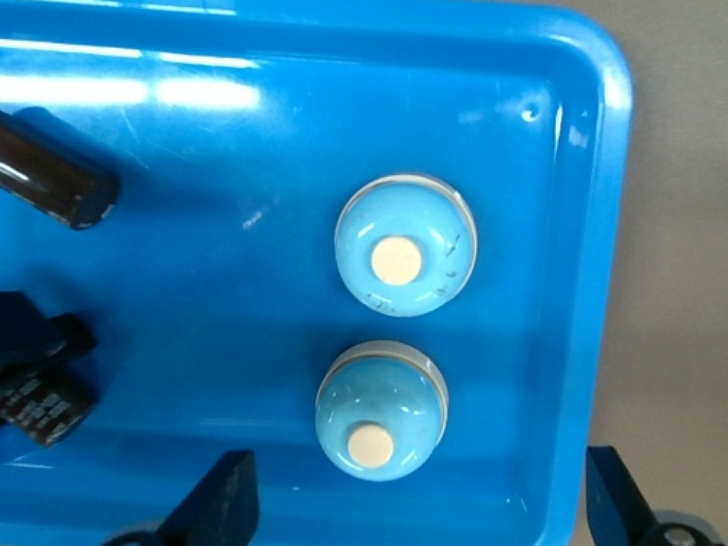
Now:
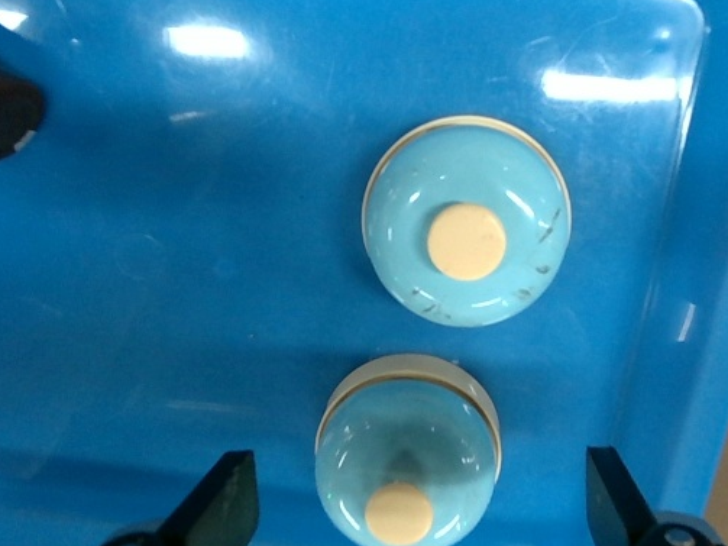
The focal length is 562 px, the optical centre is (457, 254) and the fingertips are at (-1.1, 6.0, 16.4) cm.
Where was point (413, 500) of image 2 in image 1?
[379, 435]
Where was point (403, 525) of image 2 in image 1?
[373, 452]
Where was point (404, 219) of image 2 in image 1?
[357, 248]
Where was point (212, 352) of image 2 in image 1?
[241, 347]
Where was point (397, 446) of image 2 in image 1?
[367, 400]
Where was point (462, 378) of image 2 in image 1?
[414, 354]
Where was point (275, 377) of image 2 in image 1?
[287, 361]
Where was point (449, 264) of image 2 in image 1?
[386, 275]
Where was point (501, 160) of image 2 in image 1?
[418, 205]
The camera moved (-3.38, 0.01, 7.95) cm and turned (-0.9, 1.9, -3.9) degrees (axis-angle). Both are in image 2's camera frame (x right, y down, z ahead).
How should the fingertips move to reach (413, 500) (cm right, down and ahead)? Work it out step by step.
In image 1: (379, 435)
Lens distortion: small
With the camera's turn undone = (379, 435) rotated by (0.9, -1.9, 3.9) degrees = (348, 420)
Parallax in y = 420 − 500 = -80 px
Pixels from centre = 420 − 254 = 166 px
Depth = (focal length × move down − pixels from centre × move ahead) / parallax = (562 × 0.01 − 166 × 7.95) / (-80) = (5.62 − 1319.7) / (-80) = -1314.08 / (-80) = 16.4 cm
Right of the camera = (x − centre x) × depth / focal length = (413 − 457) × 16.4 / 562 = -1.3 cm
Down from the camera = (y − centre y) × depth / focal length = (500 − 254) × 16.4 / 562 = 7.2 cm
From the fingertips = (right, down, depth) − fingertips = (-1.3, 7.2, 16.4) − (-1.1, 6.0, 16.4) = (-0.2, 1.2, 0.0) cm
If I closed now, would that point be between the fingertips? maybe
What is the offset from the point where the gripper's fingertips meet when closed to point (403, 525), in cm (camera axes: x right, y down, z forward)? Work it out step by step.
In image 1: (373, 452)
Lens distortion: small
With the camera's turn undone = (373, 452) rotated by (0.9, -1.9, 3.9) degrees = (341, 436)
Parallax in y = 436 − 525 = -89 px
Pixels from centre = 436 − 254 = 182 px
Depth = (focal length × move down − pixels from centre × move ahead) / parallax = (562 × 0.01 − 182 × 7.95) / (-89) = (5.62 − 1446.9) / (-89) = -1441.28 / (-89) = 16.2 cm
Right of the camera = (x − centre x) × depth / focal length = (403 − 457) × 16.2 / 562 = -1.6 cm
Down from the camera = (y − centre y) × depth / focal length = (525 − 254) × 16.2 / 562 = 7.8 cm
From the fingertips = (right, down, depth) − fingertips = (-1.6, 7.8, 16.2) − (-1.1, 6.0, 16.4) = (-0.5, 1.8, -0.2) cm
If I closed now, would that point be between the fingertips? no
